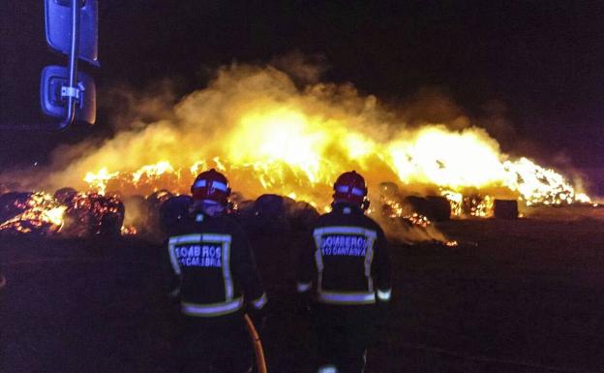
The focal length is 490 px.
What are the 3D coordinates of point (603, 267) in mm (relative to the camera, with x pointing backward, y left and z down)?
(-10070, -6192, 1670)

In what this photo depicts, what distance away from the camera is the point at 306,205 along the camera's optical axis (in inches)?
571

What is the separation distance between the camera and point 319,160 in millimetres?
23031

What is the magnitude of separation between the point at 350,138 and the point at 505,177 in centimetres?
970

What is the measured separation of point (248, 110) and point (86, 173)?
8.30 m

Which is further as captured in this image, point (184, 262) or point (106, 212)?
point (106, 212)

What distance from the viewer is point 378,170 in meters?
24.1

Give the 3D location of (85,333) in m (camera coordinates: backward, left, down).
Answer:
(-5.71, 2.52, 1.71)

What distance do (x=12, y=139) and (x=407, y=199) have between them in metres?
20.3

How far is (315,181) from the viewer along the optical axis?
22203 mm

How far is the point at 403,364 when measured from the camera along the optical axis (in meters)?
4.86

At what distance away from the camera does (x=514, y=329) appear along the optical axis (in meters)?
6.03

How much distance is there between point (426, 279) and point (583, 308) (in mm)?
2525

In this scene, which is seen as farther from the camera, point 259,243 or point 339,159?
point 339,159

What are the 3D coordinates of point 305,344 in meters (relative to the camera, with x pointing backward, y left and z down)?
(-5.48, -0.04, 1.76)

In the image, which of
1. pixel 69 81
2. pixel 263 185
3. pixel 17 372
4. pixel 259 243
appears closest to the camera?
pixel 69 81

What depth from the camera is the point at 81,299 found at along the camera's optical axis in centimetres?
728

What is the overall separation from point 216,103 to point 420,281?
17560mm

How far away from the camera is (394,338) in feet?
18.6

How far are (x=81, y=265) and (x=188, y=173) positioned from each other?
11.9 metres

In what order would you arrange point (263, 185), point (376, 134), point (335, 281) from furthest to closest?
1. point (376, 134)
2. point (263, 185)
3. point (335, 281)

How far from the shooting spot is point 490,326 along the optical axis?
241 inches

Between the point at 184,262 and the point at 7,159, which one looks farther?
the point at 7,159
